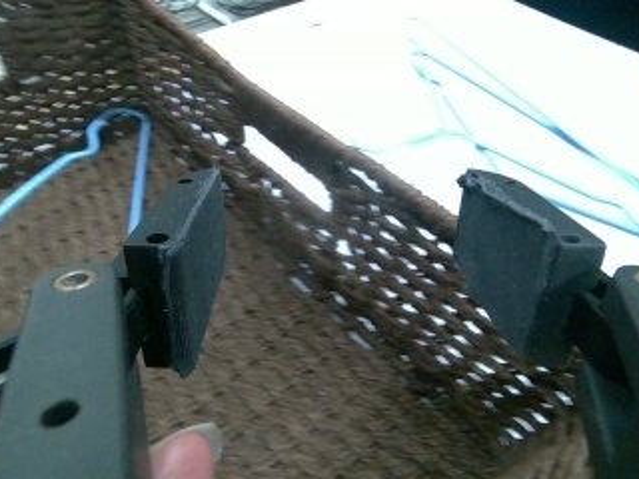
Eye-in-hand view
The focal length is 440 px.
Pick the farther one: point 494,374 or point 70,166.
Point 70,166

need distance point 70,166 to point 244,46
Give it in metres. A rough figure will do.
~0.27 meters

distance from point 106,36 to point 148,406? Give it in metres. A rough figure will do.
~0.26 meters

Compute the depth of point 106,36 in camera coordinates. Give it in metres. A rough figure will do.
~0.32 meters

Okay, point 148,406 versus point 384,140: which one's closer to the camera?
Point 148,406

Depth reading at point 244,46? Give it in metres. A rough figure will do.
~0.51 meters

What is the depth value of point 372,108? Give it in metres. A rough figure will do.
~0.42 meters

